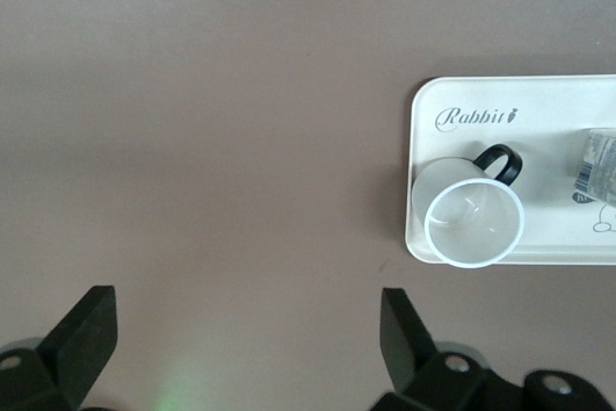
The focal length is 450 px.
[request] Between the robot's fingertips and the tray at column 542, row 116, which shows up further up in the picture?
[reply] the tray at column 542, row 116
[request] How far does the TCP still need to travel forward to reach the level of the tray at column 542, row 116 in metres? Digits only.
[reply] 0.330
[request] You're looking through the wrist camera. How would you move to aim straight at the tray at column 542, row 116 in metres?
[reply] right: 0.300, up: 0.061
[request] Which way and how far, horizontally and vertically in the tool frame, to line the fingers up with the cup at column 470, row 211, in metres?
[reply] right: 0.235, down: 0.050
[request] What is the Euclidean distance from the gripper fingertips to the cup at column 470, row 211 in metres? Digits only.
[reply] 0.427
